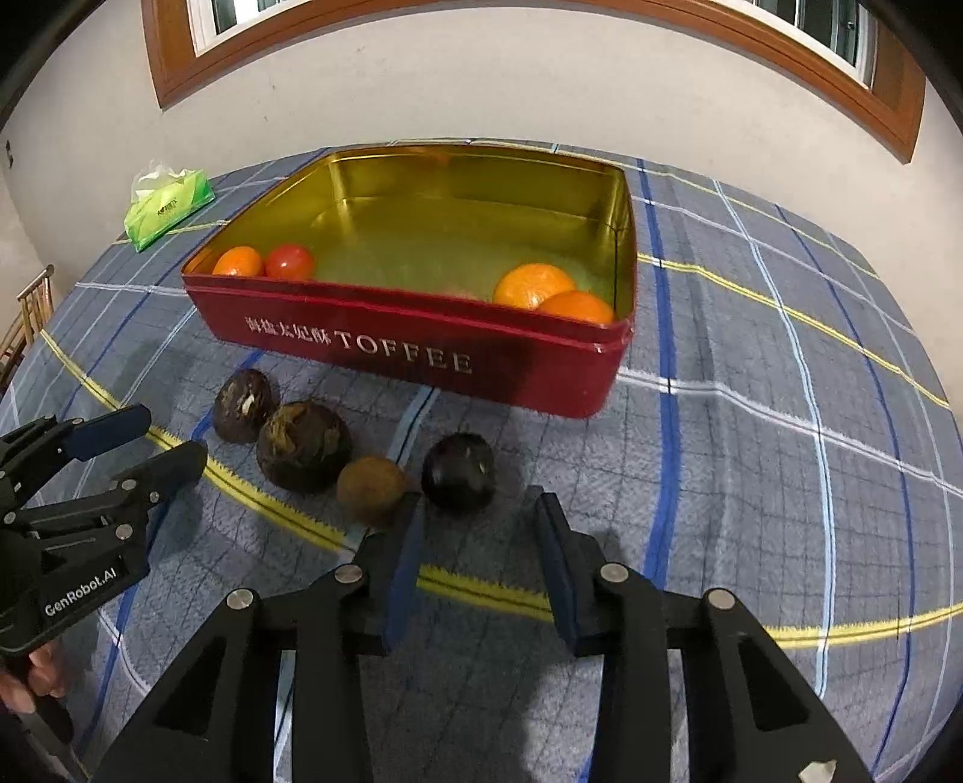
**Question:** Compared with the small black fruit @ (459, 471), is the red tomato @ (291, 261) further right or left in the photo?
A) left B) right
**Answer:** A

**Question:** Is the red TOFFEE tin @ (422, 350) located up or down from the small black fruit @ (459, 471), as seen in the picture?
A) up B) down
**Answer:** A

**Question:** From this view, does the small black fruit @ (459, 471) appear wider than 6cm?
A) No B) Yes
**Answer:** A

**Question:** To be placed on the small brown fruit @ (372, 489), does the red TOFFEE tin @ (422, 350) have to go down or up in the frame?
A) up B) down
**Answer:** B

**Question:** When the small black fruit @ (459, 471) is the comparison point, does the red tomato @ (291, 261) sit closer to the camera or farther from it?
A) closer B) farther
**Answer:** B

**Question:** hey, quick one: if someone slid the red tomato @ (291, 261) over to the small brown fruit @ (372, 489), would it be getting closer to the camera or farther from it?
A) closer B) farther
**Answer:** A

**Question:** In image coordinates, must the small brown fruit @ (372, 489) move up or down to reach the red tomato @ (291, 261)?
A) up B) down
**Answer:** A

